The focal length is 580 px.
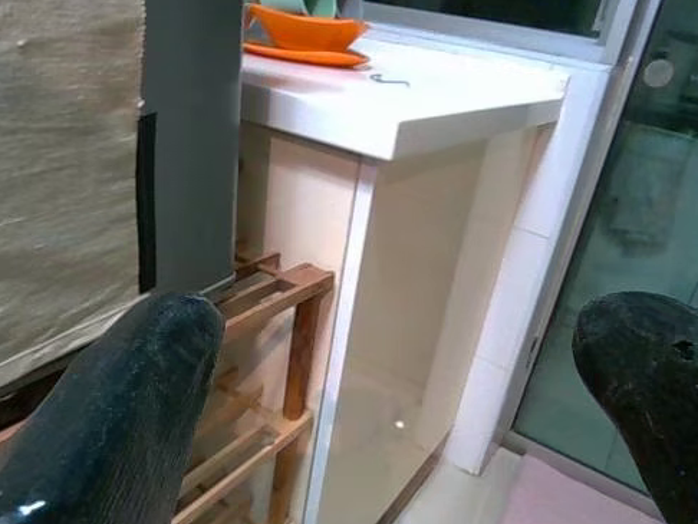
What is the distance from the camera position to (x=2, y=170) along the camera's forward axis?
28.2cm

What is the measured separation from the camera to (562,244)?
3.445 feet

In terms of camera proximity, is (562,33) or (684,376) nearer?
(684,376)

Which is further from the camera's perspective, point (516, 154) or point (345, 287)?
point (516, 154)

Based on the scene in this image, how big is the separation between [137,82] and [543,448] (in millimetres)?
1222

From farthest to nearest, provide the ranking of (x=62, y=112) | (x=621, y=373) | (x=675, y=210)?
(x=675, y=210) → (x=62, y=112) → (x=621, y=373)

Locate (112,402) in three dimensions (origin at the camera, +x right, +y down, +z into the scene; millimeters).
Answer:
(-26, 16, 65)

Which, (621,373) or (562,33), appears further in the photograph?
(562,33)

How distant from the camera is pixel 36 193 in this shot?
0.990ft

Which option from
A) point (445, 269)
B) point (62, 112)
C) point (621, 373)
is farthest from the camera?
point (445, 269)

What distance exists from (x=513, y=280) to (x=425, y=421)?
0.984ft

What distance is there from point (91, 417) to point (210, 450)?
23.05 inches

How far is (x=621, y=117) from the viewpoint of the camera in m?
1.023

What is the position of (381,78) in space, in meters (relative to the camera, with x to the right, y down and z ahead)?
(0.045, -0.247, 0.792)

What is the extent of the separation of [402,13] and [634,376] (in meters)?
1.099

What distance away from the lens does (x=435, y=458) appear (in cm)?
122.1

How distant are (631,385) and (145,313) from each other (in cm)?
7.1

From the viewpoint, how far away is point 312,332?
0.616 m

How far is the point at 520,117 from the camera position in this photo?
799 mm

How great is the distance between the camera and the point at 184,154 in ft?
1.303

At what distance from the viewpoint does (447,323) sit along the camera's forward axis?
0.908m

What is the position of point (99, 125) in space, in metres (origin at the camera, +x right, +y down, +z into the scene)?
(-0.136, -0.075, 0.323)

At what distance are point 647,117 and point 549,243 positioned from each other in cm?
28.0
